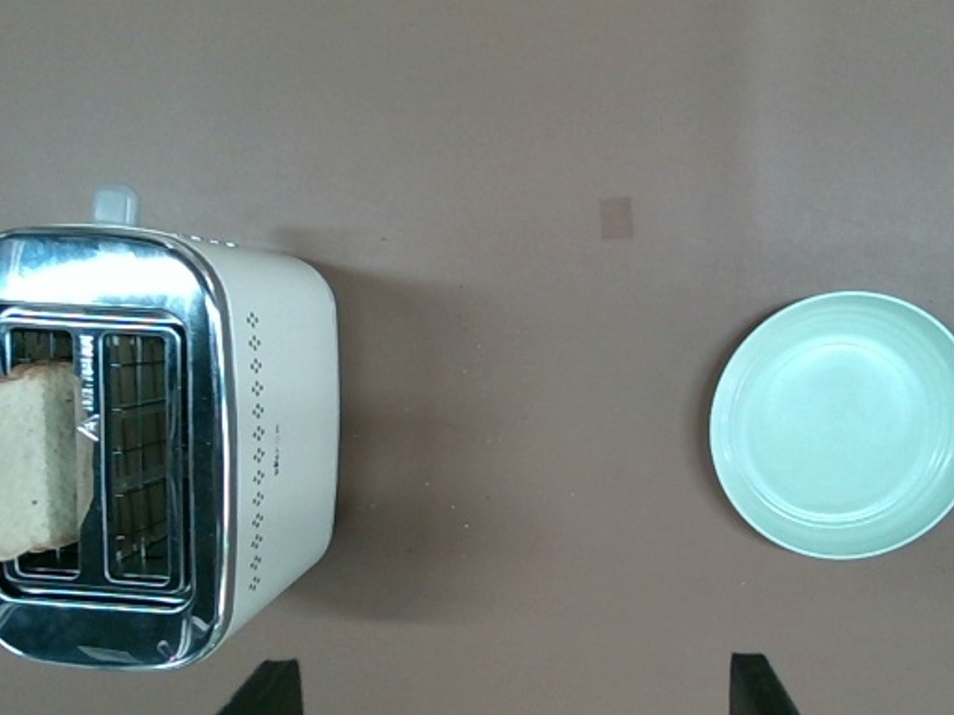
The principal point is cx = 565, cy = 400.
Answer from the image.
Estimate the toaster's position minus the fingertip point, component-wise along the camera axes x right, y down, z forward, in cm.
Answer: (-18.5, -9.4, 21.6)
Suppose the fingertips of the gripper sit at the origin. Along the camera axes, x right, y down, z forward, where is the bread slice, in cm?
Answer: (-27.7, -2.4, 21.8)
